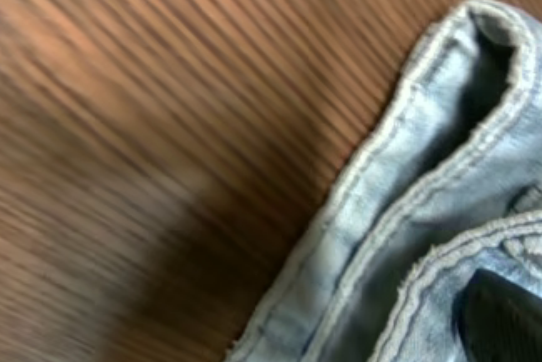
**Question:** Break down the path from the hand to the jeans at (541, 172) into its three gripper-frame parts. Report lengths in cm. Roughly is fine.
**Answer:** 8 centimeters right, 1 centimeter up and 3 centimeters forward in the gripper frame.

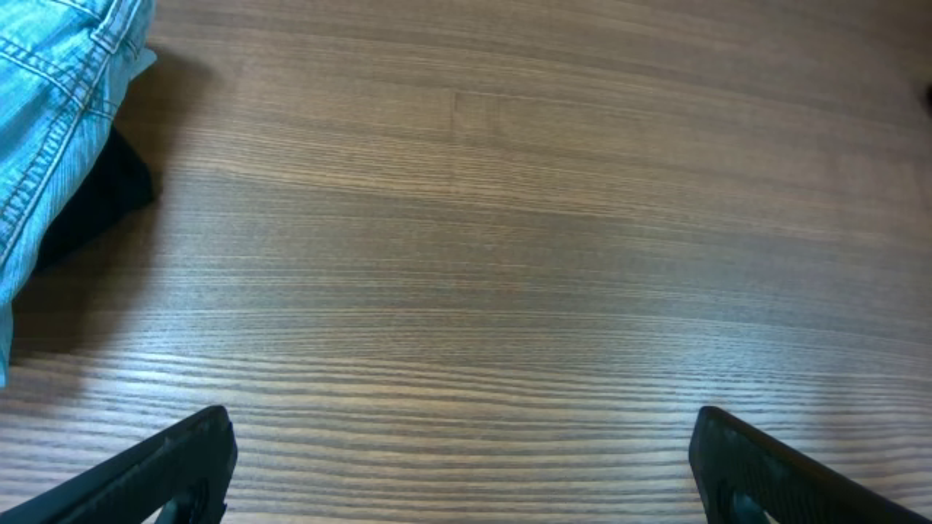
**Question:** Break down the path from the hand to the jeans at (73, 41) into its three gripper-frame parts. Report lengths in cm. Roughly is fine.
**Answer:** 21 centimeters left, 7 centimeters up and 21 centimeters forward in the gripper frame.

